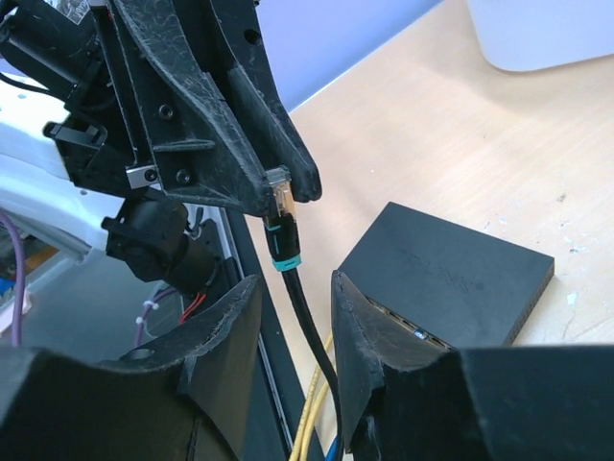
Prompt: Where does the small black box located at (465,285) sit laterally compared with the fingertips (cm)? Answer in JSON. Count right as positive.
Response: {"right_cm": 13.0}

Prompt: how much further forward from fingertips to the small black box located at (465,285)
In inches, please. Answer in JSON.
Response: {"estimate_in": 3.1}

